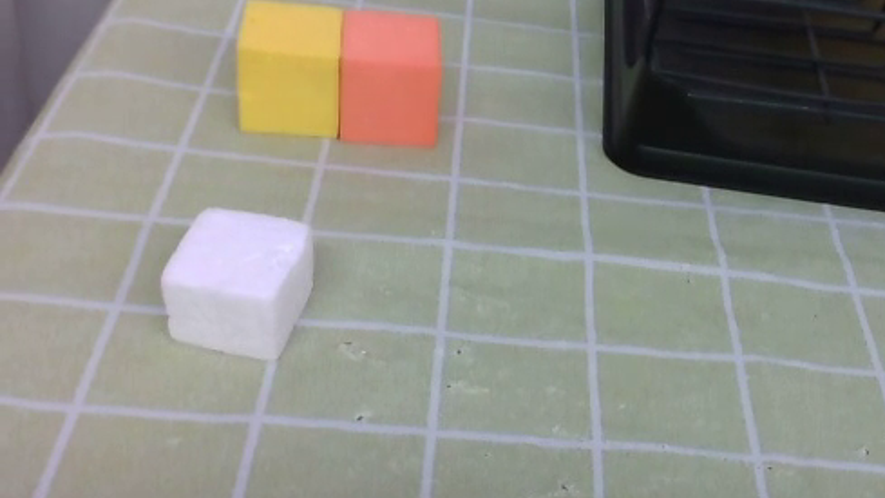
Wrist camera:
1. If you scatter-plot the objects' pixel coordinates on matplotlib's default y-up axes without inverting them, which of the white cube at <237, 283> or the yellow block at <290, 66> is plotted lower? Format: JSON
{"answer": "the yellow block"}
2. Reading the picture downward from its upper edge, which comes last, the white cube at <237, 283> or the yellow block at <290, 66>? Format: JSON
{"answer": "the white cube"}
